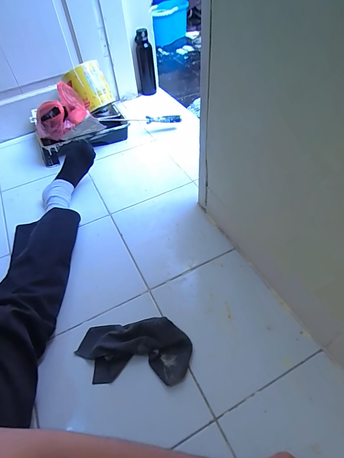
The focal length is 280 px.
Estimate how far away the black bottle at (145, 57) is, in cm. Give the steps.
Edge pixels: (141, 28), (149, 95)
Physical size ≈ 31.5 cm
Size in pixels = sqrt((149 - 141)^2 + (95 - 28)^2) = 67 px
Depth = focal length * physical size / size in pixels = 280 * 31.5 / 67 = 131.6 cm
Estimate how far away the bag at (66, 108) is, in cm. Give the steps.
Edge pixels: (38, 134), (80, 98)
Physical size ≈ 19.1 cm
Size in pixels = sqrt((80 - 38)^2 + (134 - 98)^2) = 55 px
Depth = focal length * physical size / size in pixels = 280 * 19.1 / 55 = 97.2 cm
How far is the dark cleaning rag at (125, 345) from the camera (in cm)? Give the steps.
Edge pixels: (75, 351), (191, 354)
Physical size ≈ 24.2 cm
Size in pixels = sqrt((191 - 75)^2 + (354 - 351)^2) = 116 px
Depth = focal length * physical size / size in pixels = 280 * 24.2 / 116 = 58.4 cm
